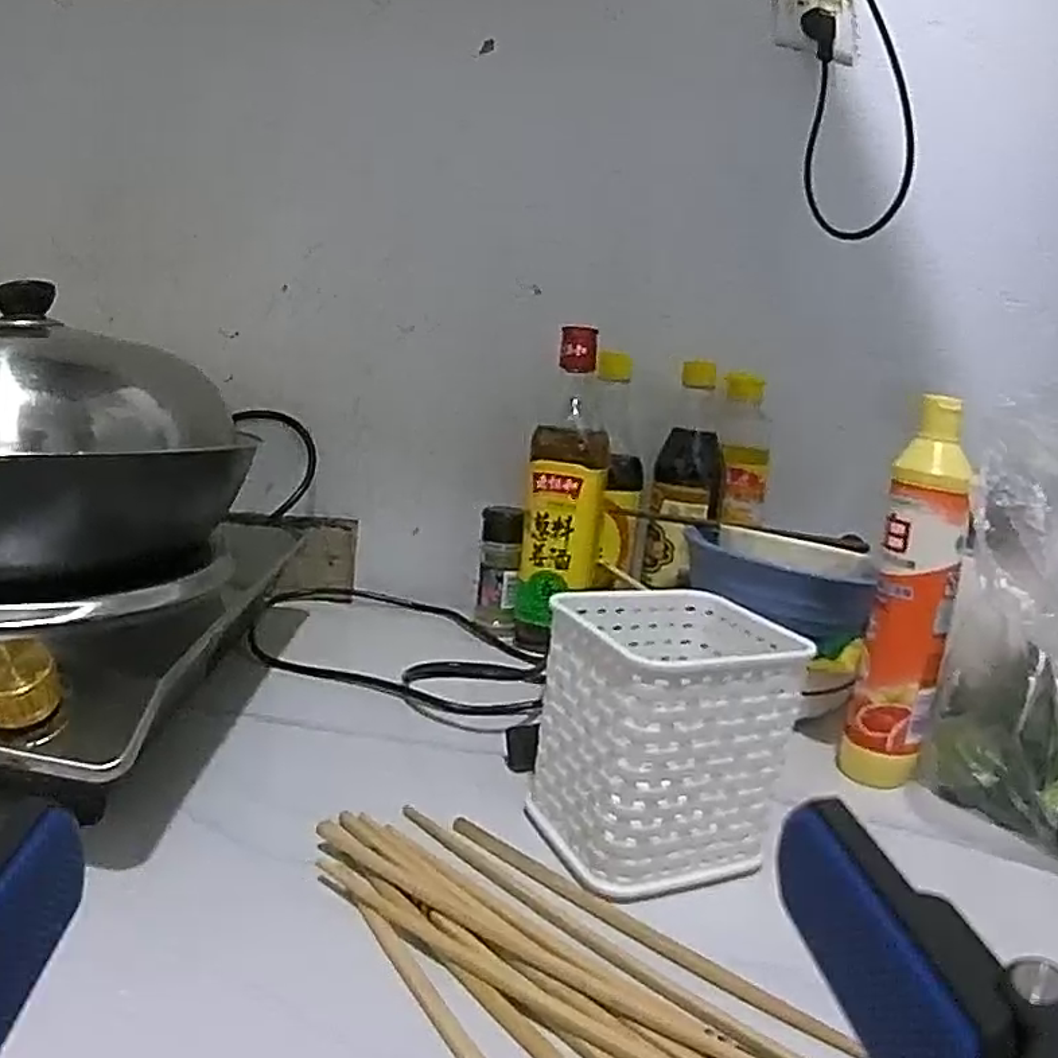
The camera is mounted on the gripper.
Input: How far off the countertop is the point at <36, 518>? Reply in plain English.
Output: Its height is 142 millimetres.
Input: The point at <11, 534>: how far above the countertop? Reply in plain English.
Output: It's 134 millimetres up.
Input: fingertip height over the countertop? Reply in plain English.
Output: The drop is 160 millimetres.
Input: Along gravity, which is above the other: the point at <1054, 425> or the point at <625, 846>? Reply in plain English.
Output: The point at <1054, 425> is higher.
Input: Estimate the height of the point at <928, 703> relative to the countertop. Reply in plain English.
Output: Its height is 59 millimetres.
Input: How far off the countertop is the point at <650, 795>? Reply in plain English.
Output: Its height is 57 millimetres.
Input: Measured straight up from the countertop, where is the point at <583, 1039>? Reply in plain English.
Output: Its height is 0 millimetres.
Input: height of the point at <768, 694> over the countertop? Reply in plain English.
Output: It's 99 millimetres up.
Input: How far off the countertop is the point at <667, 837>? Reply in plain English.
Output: It's 33 millimetres up.
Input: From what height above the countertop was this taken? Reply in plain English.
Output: It's 225 millimetres up.
